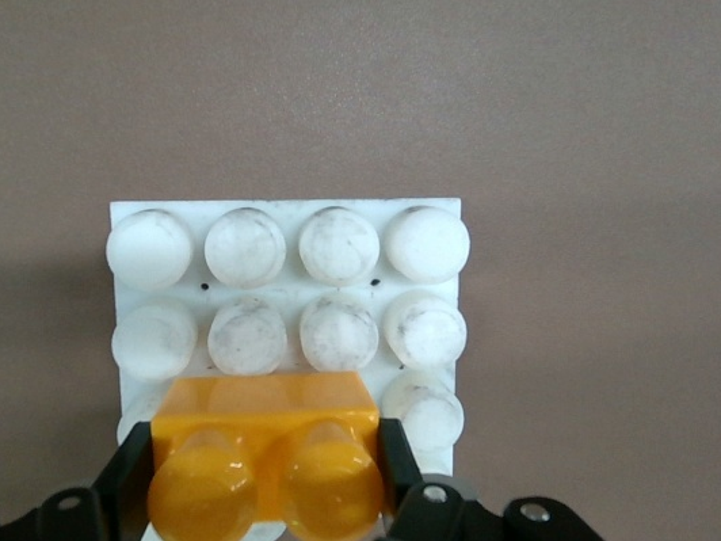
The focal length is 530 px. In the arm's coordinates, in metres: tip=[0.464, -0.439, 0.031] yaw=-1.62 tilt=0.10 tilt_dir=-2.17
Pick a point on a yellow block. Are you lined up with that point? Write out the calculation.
Yellow block: pixel (275, 448)
Going straight down, the gripper lands at: (269, 443)
Gap right in the picture ≈ 0.002 m
Gap up in the picture ≈ 0.008 m
Picture right, in the arm's axes = (cos(yaw), sin(yaw)) = (cos(-1.62), sin(-1.62)) = (-0.049, -0.999)
Picture up, in the arm's axes = (-sin(yaw), cos(yaw)) = (0.999, -0.049)
Move = gap right · picture right + gap up · picture up = 0.002 · (-0.049, -0.999) + 0.008 · (0.999, -0.049) = (0.008, -0.002) m
Goal = tip + move = (0.464, -0.439) + (0.008, -0.002) = (0.472, -0.441) m
Length of the move = √(0.008² + (-0.002)²) = 0.008 m
Lined up (within 0.02 m)? 0.008 < 0.02, so yes
